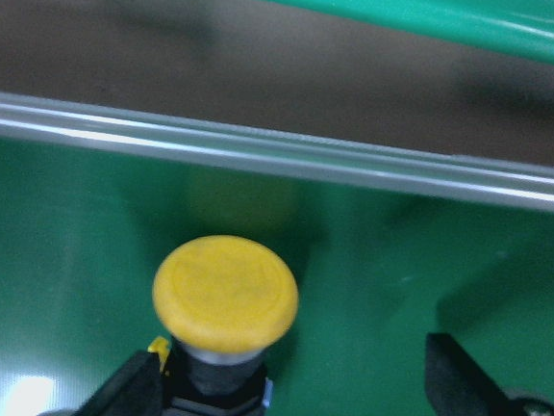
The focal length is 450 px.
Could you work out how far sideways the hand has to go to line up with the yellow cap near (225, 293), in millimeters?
21 mm left
